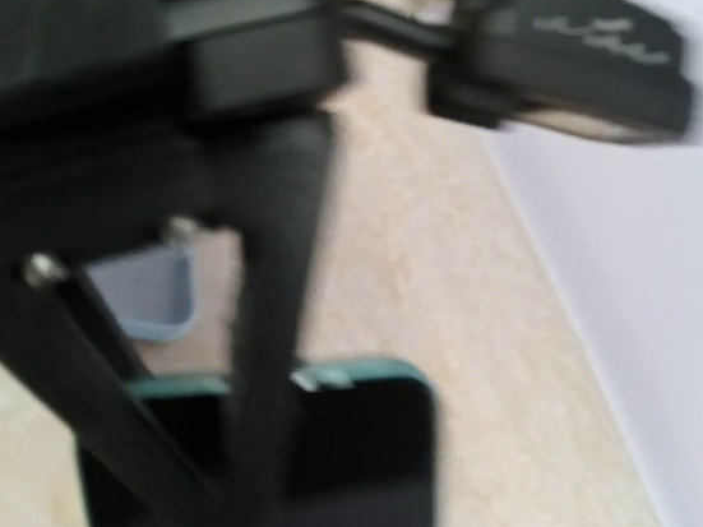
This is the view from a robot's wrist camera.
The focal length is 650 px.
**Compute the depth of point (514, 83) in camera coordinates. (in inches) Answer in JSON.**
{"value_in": 4.1}

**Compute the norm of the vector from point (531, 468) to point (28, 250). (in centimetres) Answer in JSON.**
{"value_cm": 39.3}

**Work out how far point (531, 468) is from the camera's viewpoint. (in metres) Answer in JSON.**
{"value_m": 0.412}

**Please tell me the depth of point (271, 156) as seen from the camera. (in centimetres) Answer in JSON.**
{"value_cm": 8.5}

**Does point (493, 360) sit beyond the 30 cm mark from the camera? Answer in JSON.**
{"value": true}

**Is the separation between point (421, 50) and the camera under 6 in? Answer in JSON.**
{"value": true}

